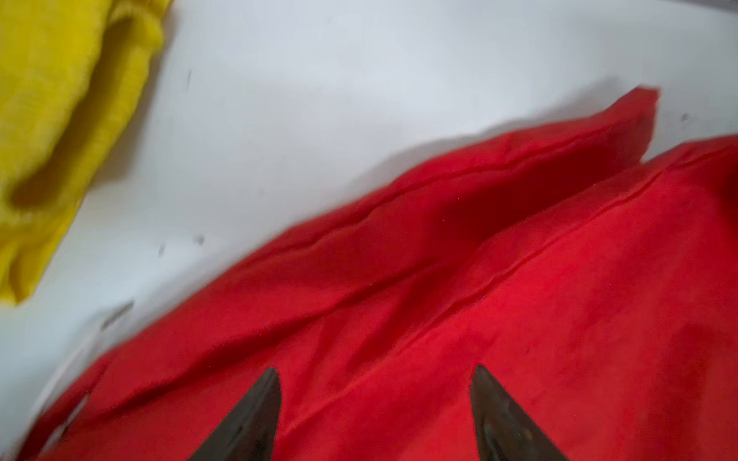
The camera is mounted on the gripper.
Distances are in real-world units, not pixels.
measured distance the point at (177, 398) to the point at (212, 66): 8.2 inches
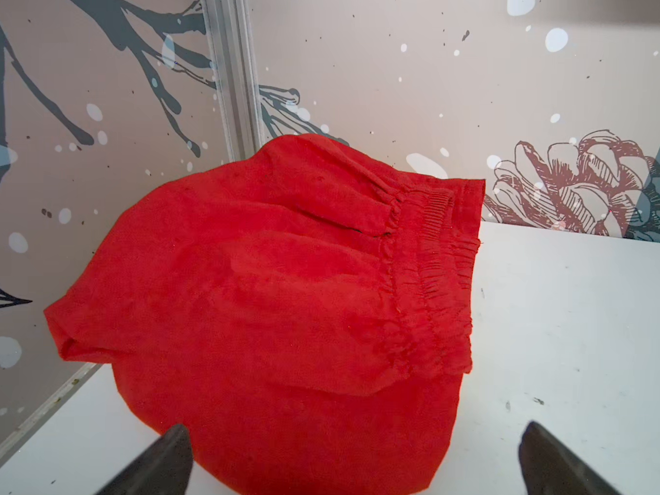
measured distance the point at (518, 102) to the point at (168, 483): 18.9 inches
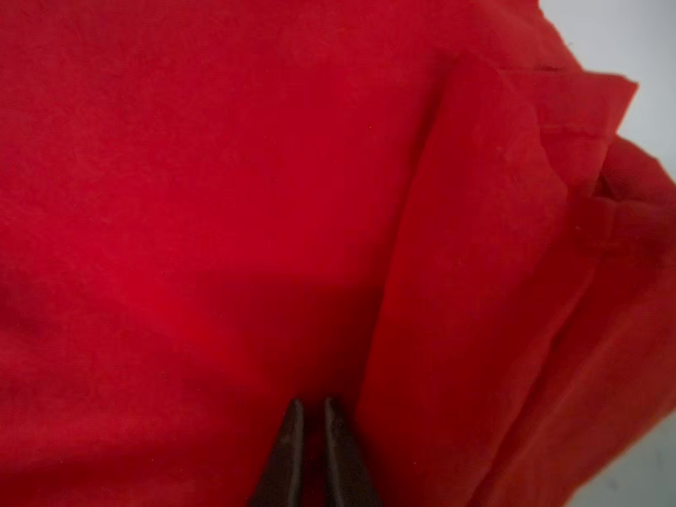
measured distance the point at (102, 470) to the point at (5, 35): 4.8 inches
